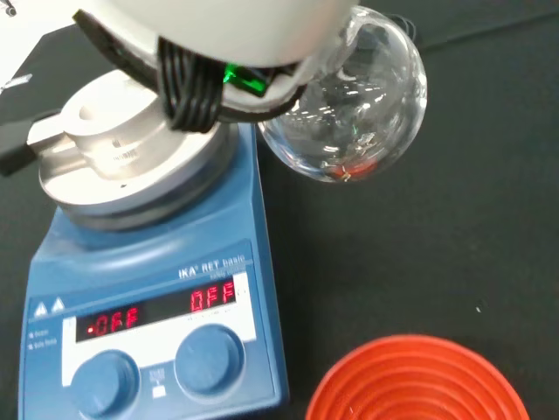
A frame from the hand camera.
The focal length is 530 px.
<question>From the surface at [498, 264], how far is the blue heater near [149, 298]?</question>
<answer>Approximately 213 millimeters.</answer>
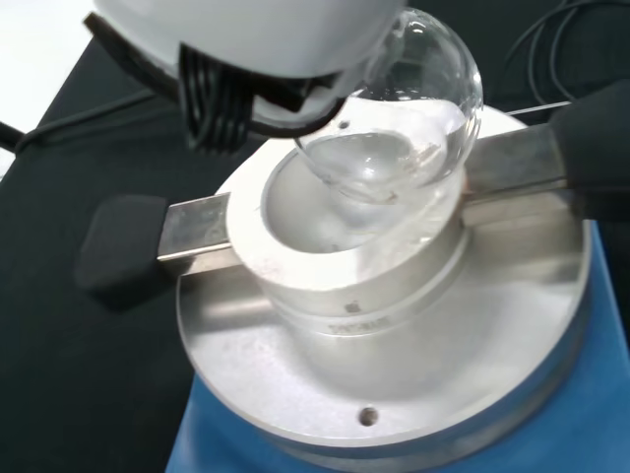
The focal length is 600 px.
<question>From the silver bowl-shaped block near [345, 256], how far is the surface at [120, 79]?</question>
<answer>Approximately 411 millimeters.</answer>
